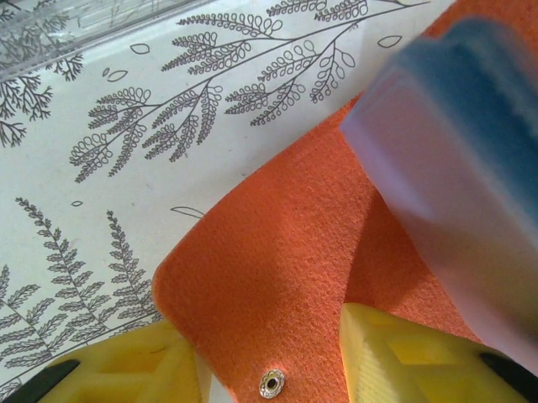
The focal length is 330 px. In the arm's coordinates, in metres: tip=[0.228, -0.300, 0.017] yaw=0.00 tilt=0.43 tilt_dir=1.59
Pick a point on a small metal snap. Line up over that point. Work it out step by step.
Small metal snap: at (271, 384)
Going straight down, the gripper lands at: (278, 321)
Offset right in the picture ≈ -0.002 m
Offset up in the picture ≈ -0.014 m
Picture right, in the arm's axes = (cos(yaw), sin(yaw)) = (cos(0.00), sin(0.00)) = (1.000, 0.000)
Picture up, in the arm's axes = (-sin(yaw), cos(yaw)) = (0.000, 1.000)
Move = offset right · picture right + offset up · picture up = -0.002 · (1.000, 0.000) + (-0.014) · (0.000, 1.000) = (-0.002, -0.014) m
Target = tip + move = (0.228, -0.300) + (-0.002, -0.014) = (0.226, -0.314) m
Length of the move = √((-0.002)² + (-0.014)²) = 0.014 m
Lined up before moving (within 0.02 m)? 0.014 < 0.02, so yes
